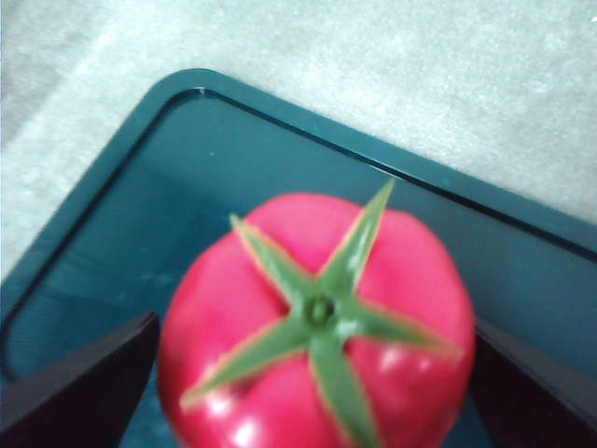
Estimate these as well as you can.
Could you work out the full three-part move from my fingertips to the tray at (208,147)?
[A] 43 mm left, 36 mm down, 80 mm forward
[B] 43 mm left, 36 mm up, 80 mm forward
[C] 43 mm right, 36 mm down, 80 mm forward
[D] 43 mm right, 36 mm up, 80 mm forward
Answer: B
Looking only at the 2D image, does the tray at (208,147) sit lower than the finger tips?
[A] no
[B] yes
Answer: A
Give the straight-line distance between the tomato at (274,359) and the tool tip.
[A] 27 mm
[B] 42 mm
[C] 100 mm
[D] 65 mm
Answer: B
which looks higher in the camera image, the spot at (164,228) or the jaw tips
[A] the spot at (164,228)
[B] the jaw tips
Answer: A
